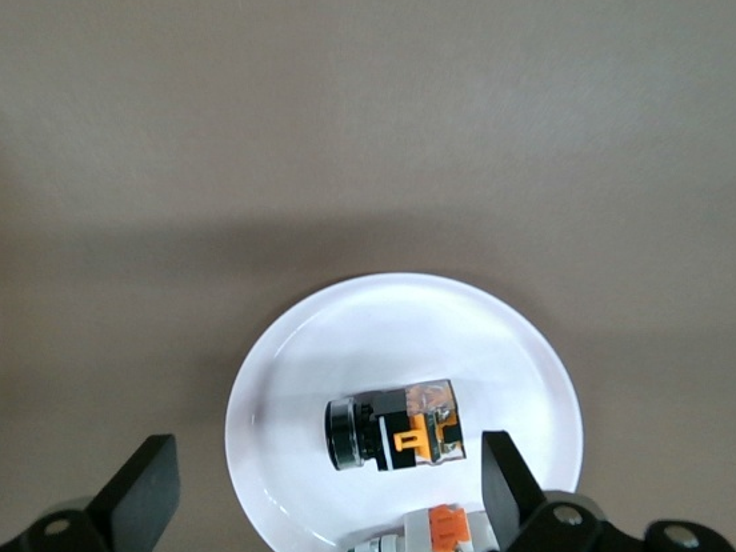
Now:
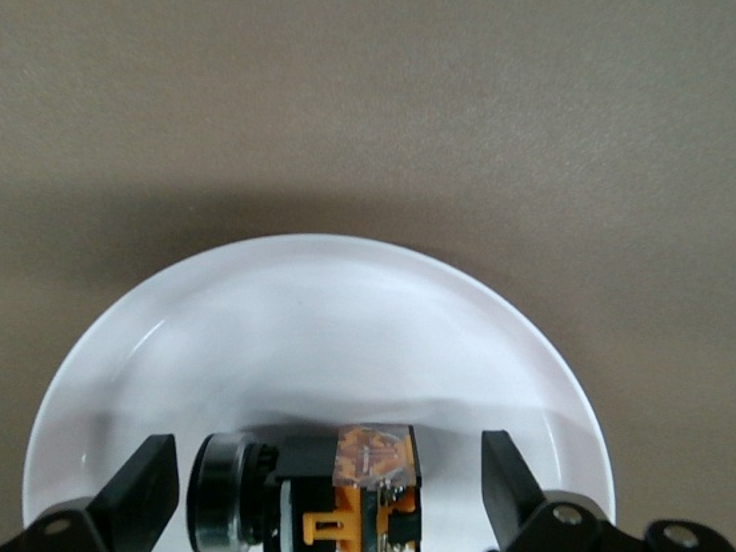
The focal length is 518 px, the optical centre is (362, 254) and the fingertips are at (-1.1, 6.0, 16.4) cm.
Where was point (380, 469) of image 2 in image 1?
[433, 404]
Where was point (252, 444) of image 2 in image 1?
[356, 404]
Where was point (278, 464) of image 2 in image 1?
[374, 409]
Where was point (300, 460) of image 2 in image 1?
[386, 405]
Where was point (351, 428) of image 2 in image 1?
[412, 386]
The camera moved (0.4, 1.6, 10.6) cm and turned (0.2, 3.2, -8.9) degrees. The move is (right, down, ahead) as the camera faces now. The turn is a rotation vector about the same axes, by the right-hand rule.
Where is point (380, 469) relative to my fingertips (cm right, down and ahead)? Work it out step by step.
Match in image 1: (433, 404)
Lens distortion: small
Without the rotation = (433, 404) rotated by (-0.2, -3.2, 8.9) degrees = (380, 412)
Parallax in y = 412 - 469 = -57 px
Pixels from centre = 412 - 254 = 158 px
Depth = (focal length · move down - pixels from centre · move ahead) / parallax = (518 · 1.6 - 158 · 10.6) / (-57) = (828.8 - 1674.8) / (-57) = -846 / (-57) = 14.8 cm
Right of the camera = (x - centre x) · depth / focal length = (380 - 362) · 14.8 / 518 = 0.5 cm
Down from the camera = (y - centre y) · depth / focal length = (469 - 254) · 14.8 / 518 = 6.1 cm
From the fingertips = (right, down, depth) - fingertips = (0.5, 6.1, 14.8) - (-1.1, 6.0, 16.4) = (1.6, 0.1, -1.6) cm
Is that point where the fingertips would close? yes
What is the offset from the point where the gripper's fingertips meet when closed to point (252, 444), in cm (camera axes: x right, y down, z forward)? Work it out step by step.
Match in image 1: (356, 404)
Lens distortion: small
Without the rotation = (356, 404) rotated by (-0.2, -3.2, 8.9) degrees = (304, 401)
Parallax in x = 304 - 252 = 52 px
Pixels from centre = 304 - 362 = -58 px
Depth = (focal length · move right - pixels from centre · move ahead) / parallax = (518 · 0.4 - (-58) · 10.6) / 52 = (207.2 - (-614.8)) / 52 = 822 / 52 = 15.8 cm
Right of the camera = (x - centre x) · depth / focal length = (252 - 362) · 15.8 / 518 = -3.4 cm
Down from the camera = (y - centre y) · depth / focal length = (444 - 254) · 15.8 / 518 = 5.8 cm
From the fingertips = (right, down, depth) - fingertips = (-3.4, 5.8, 15.8) - (-1.1, 6.0, 16.4) = (-2.3, -0.2, -0.6) cm
Is that point where the fingertips would close? maybe
